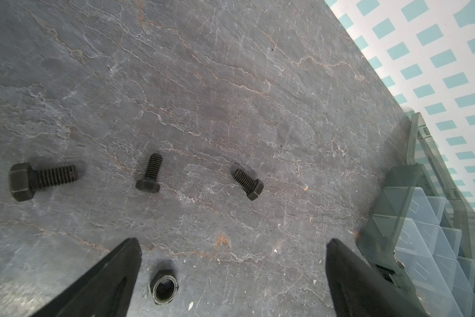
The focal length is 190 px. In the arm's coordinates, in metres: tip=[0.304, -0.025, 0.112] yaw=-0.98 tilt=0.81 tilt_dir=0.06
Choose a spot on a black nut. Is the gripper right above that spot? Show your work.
Black nut: pixel (164, 286)
Spot straight below the gripper: (179, 220)
Offset right in the picture ≈ -0.012 m
Offset up in the picture ≈ -0.050 m
Picture right, in the arm's axes = (cos(yaw), sin(yaw)) = (cos(-0.98), sin(-0.98)) = (0.557, -0.830)
Picture up, in the arm's axes = (-sin(yaw), cos(yaw)) = (0.830, 0.557)
Move = offset right × picture right + offset up × picture up = -0.012 × (0.557, -0.830) + (-0.050) × (0.830, 0.557) = (-0.048, -0.018) m
New position = tip + move = (0.304, -0.025) + (-0.048, -0.018) = (0.256, -0.043) m
Distance to move = √((-0.048)² + (-0.018)²) = 0.051 m
Lined up (within 0.02 m)? 0.051 ≥ 0.02, so no
